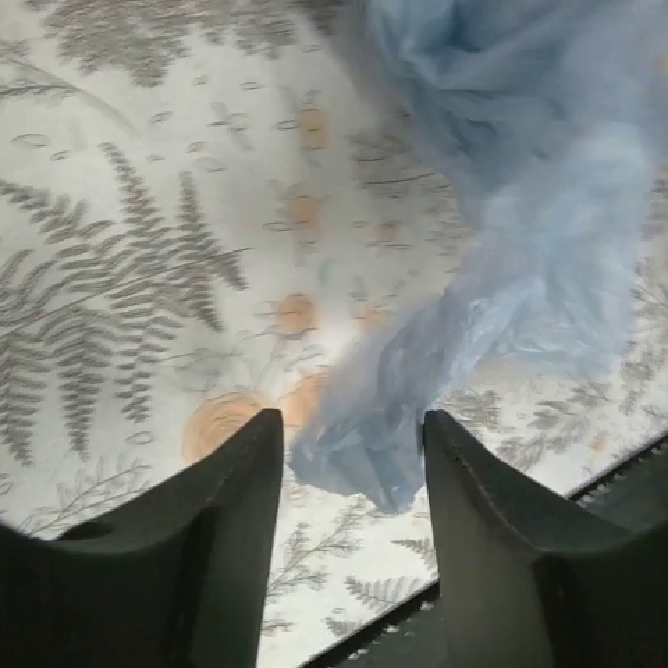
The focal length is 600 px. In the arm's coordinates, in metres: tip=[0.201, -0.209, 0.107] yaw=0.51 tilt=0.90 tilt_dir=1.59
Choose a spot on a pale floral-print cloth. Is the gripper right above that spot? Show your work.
Pale floral-print cloth: at (109, 212)
Going straight down, the gripper lands at: (225, 363)
Gap right in the picture ≈ -0.042 m
Gap up in the picture ≈ 0.057 m
Picture right, in the arm's axes = (cos(yaw), sin(yaw)) = (cos(0.51), sin(0.51)) = (0.873, 0.488)
Picture up, in the arm's axes = (-sin(yaw), cos(yaw)) = (-0.488, 0.873)
Move = gap right * picture right + gap up * picture up = -0.042 * (0.873, 0.488) + 0.057 * (-0.488, 0.873) = (-0.064, 0.029) m
Target = tip + move = (0.201, -0.209) + (-0.064, 0.029) = (0.137, -0.180) m
Distance to move = sqrt((-0.064)^2 + 0.029^2) = 0.070 m
Lined up (within 0.02 m)? 0.070 >= 0.02, so no
